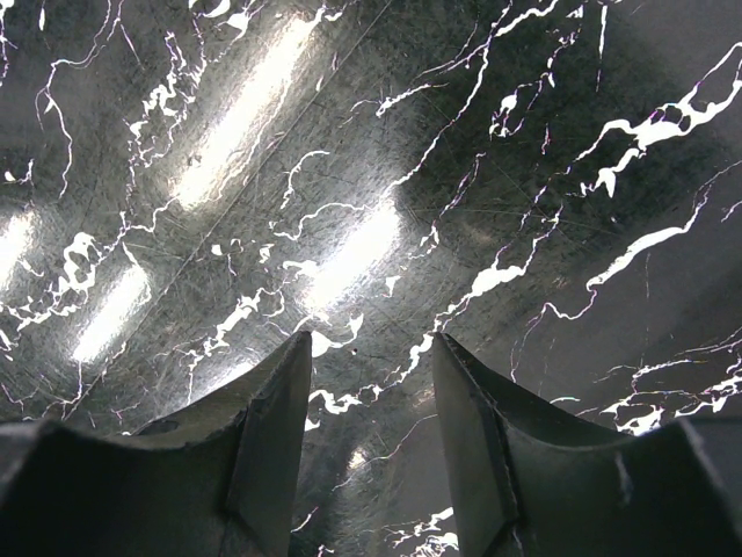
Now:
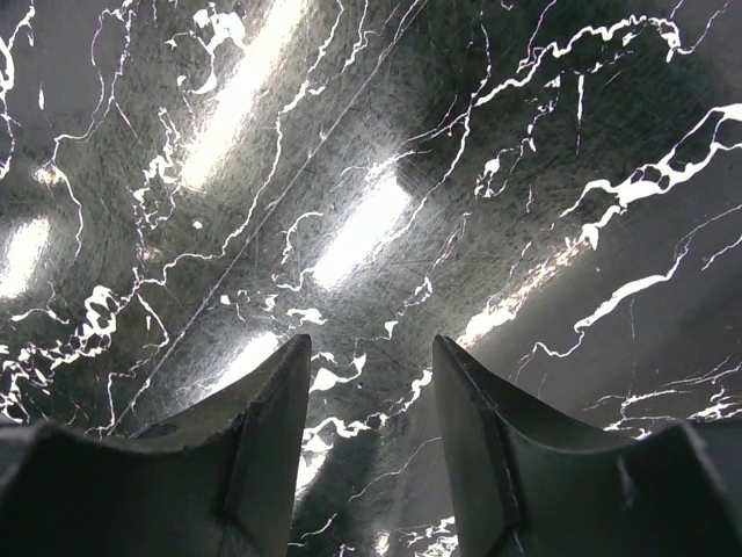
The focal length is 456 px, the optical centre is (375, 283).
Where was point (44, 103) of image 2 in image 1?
[45, 24]
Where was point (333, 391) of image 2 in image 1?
[324, 358]
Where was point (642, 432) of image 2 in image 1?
[654, 409]
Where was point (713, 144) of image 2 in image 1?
[736, 82]
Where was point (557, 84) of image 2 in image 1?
[579, 14]
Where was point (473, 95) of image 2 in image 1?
[494, 25]
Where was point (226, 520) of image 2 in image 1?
on the gripper
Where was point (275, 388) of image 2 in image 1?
on the gripper
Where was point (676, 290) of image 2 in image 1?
[694, 244]
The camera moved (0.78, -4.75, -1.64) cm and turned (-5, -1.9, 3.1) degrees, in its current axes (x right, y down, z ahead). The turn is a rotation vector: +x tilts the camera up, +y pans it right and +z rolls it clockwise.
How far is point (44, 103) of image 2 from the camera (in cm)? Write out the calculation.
Same point in image 1: (45, 24)
Lens distortion: small
Without the rotation = (45, 24) rotated by (5, 1.9, -3.1) degrees = (36, -5)
Shift in y = -5 - 103 = -108 px
Pixels from centre = -5 - 283 = -288 px
Depth = (focal length * move down - pixels from centre * move ahead) / shift = (456 * (-4.75) - (-288) * (-1.64)) / (-108) = (-2166 - 472.32) / (-108) = -2638.32 / (-108) = 24.4 cm
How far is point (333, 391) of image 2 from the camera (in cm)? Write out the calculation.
Same point in image 1: (324, 358)
Lens distortion: small
Without the rotation = (324, 358) rotated by (5, 1.9, -3.1) degrees = (343, 320)
Shift in y = 320 - 391 = -71 px
Pixels from centre = 320 - 283 = 37 px
Depth = (focal length * move down - pixels from centre * move ahead) / shift = (456 * (-4.75) - 37 * (-1.64)) / (-71) = (-2166 - (-60.68)) / (-71) = -2105.32 / (-71) = 29.7 cm
